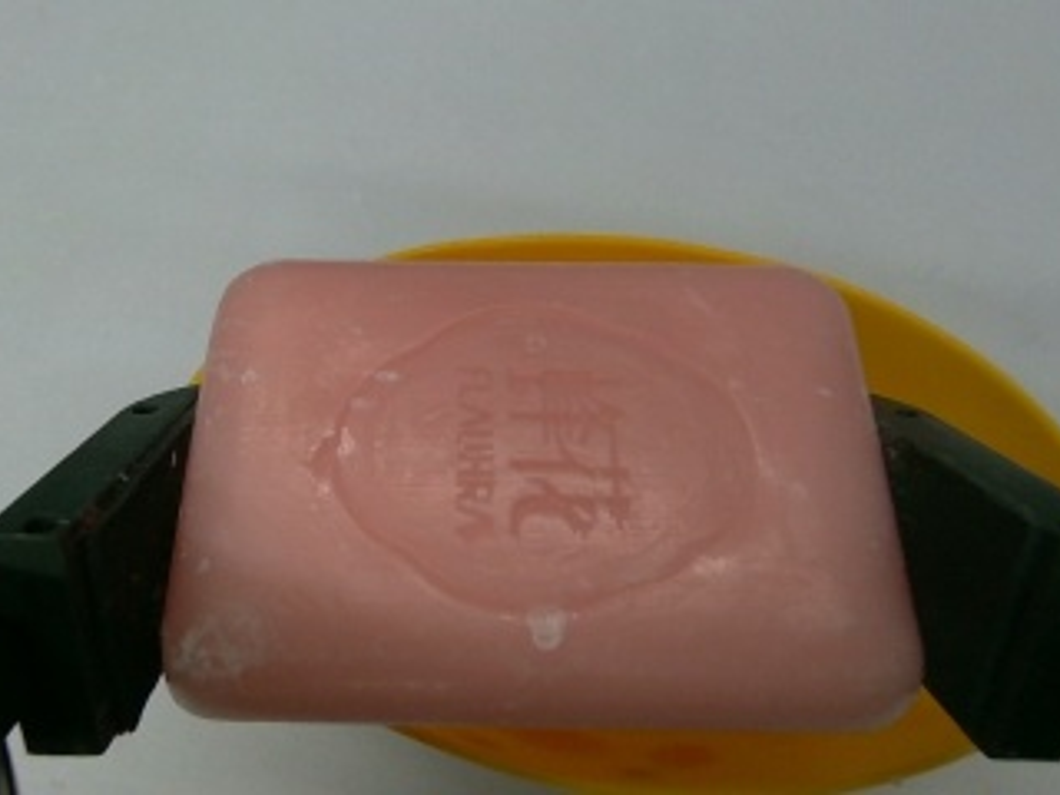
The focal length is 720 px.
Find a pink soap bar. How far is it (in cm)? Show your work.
Pixel: (538, 508)
Endpoints: (188, 492), (887, 498)
Apparent size = √((887 − 188)² + (498 − 492)²) = 699 px
Actual size ≈ 7.3 cm
Depth = focal length × actual size / apparent size = 720 × 7.3 / 699 = 7.5 cm
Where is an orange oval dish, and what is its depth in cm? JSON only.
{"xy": [621, 763], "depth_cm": 9.4}
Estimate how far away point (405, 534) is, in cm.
7.2
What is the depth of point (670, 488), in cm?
7.3
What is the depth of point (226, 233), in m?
0.19
